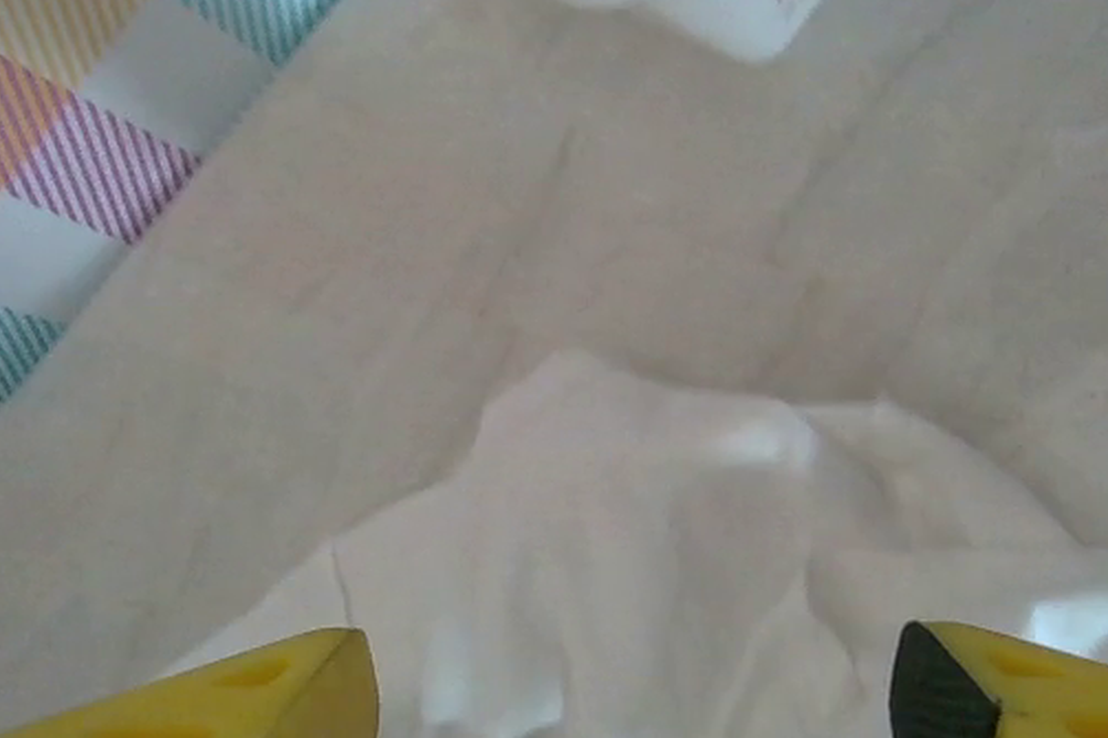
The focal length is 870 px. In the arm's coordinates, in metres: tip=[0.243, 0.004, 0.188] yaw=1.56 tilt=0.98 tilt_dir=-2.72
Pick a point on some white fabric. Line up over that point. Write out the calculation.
White fabric: at (633, 622)
Spot straight below the gripper: (983, 692)
Gap right in the image ≈ -0.097 m
Gap up in the image ≈ 0.022 m
Image right, in the arm's axes = (cos(yaw), sin(yaw)) = (cos(1.56), sin(1.56)) = (0.011, 1.000)
Image up, in the arm's axes = (-sin(yaw), cos(yaw)) = (-1.000, 0.011)
Move = gap right × image right + gap up × image up = -0.097 × (0.011, 1.000) + 0.022 × (-1.000, 0.011) = (-0.023, -0.097) m
New position = tip + move = (0.243, 0.004) + (-0.023, -0.097) = (0.220, -0.093) m
Length of the move = √((-0.023)² + (-0.097)²) = 0.100 m
Lined up before moving (within 0.02 m)? 0.100 ≥ 0.02, so no
